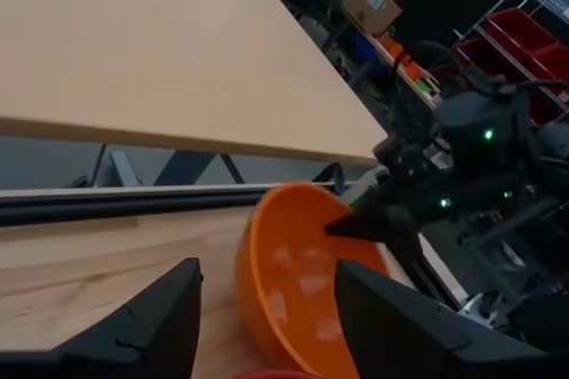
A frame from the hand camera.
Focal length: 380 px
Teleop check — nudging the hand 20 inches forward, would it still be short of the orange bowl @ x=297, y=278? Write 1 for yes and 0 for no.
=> 0
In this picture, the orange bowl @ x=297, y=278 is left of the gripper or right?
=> right
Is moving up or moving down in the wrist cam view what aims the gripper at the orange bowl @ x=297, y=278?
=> down
